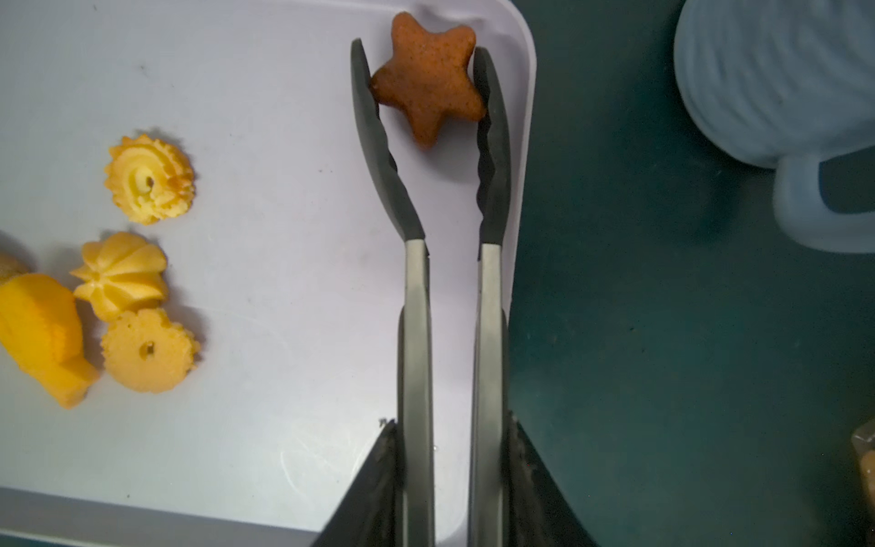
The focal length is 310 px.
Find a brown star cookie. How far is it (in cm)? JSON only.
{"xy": [428, 80], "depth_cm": 13.4}
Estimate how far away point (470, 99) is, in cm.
13.3
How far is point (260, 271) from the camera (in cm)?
15.9
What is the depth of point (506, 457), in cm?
7.3
